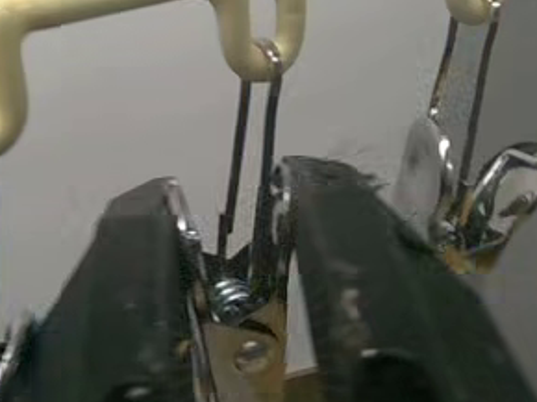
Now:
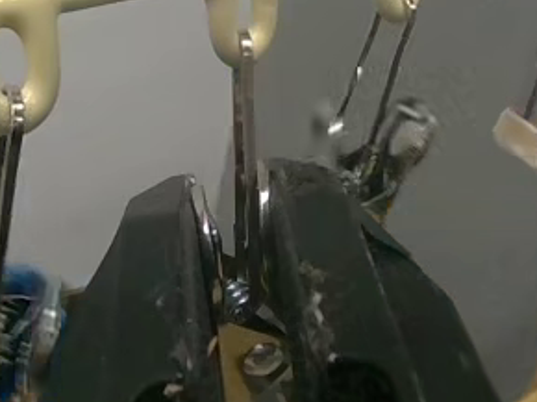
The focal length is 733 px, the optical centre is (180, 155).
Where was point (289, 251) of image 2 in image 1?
on the gripper
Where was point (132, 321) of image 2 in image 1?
on the gripper
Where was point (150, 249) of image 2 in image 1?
on the gripper
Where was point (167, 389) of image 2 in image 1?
on the gripper
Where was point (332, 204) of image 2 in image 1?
on the gripper
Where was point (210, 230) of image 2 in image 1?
on the gripper
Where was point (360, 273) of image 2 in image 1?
on the gripper
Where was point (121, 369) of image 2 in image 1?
on the gripper
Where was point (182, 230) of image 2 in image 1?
on the gripper
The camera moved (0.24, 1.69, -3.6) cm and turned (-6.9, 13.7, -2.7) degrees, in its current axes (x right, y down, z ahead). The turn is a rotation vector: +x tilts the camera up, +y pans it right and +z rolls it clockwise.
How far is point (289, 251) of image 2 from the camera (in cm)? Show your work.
Match in image 1: it moves with the camera, so can't triangulate
Depth by eye ≈ 7.8 cm
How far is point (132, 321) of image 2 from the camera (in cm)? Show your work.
Match in image 1: it moves with the camera, so can't triangulate
Depth by eye ≈ 7.2 cm
